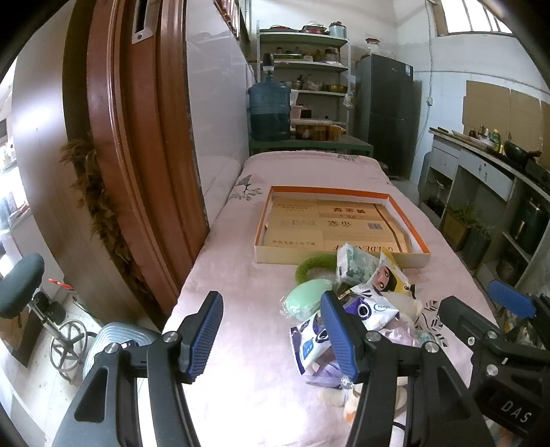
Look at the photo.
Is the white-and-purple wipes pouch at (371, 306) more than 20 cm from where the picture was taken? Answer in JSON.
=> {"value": false}
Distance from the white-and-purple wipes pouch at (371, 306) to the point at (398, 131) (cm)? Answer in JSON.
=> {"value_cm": 253.3}
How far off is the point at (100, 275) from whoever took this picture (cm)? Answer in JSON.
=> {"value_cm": 37.5}
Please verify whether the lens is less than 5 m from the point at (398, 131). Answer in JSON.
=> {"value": true}
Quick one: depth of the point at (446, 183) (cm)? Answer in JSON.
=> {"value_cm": 120.1}
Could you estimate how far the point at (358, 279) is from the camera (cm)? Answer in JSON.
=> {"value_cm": 24.9}
